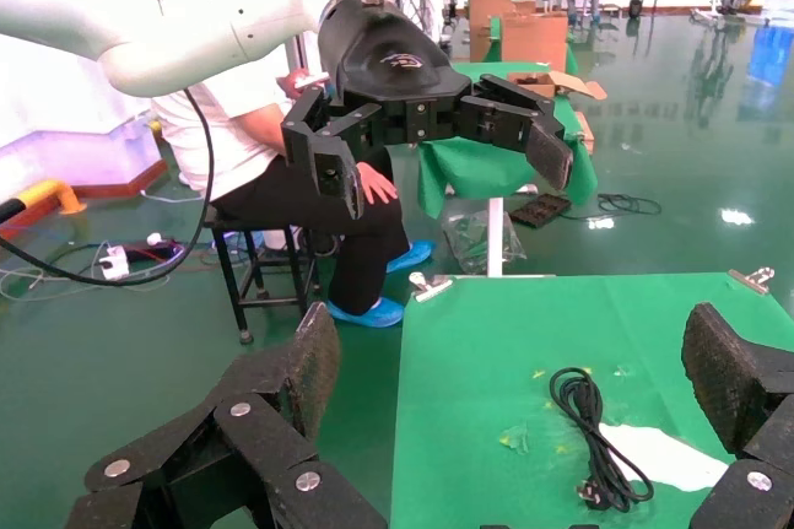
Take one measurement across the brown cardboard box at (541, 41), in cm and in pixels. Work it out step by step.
Physical size: about 41.4 cm
Edges: (502, 41), (566, 41)
Size in pixels = 566 - 502 = 64 px
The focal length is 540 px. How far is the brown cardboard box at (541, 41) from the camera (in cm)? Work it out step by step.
Distance = focal length * physical size / size in pixels = 540 * 41.4 / 64 = 349.3 cm
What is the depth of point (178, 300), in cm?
213.6
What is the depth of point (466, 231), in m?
2.651
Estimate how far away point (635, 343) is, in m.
0.789
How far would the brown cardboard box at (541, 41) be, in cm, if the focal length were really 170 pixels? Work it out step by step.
Distance = focal length * physical size / size in pixels = 170 * 41.4 / 64 = 110.0 cm
